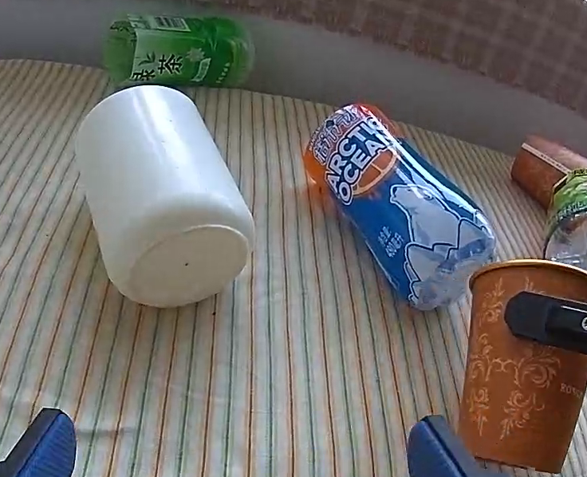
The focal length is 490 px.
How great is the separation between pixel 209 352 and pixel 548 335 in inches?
5.85

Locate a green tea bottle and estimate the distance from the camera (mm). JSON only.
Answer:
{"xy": [179, 50], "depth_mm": 364}

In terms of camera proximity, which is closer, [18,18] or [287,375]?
[287,375]

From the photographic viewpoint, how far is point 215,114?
14.96 inches

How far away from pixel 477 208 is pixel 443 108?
0.915 feet

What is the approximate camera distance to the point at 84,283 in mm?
225

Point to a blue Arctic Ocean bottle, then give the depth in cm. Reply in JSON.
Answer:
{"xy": [403, 206], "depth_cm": 25.8}

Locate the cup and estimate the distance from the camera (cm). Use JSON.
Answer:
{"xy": [526, 374], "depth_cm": 18.0}

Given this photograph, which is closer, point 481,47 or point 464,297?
point 464,297

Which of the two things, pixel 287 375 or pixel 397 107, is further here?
pixel 397 107

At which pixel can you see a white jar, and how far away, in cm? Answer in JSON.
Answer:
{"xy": [163, 199], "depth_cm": 19.4}

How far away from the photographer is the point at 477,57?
18.16 inches

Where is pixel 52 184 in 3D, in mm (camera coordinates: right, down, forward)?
(-144, -35, 270)

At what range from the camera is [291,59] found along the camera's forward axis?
450 mm

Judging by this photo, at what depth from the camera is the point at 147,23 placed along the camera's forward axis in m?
0.34

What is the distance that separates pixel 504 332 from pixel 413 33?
1.137 feet

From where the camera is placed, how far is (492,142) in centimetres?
53.0

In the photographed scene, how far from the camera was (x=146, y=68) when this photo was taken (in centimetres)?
35.2

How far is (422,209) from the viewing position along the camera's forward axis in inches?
9.93

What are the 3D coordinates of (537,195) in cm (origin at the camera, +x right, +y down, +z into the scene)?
(22.9, -4.5, 42.1)
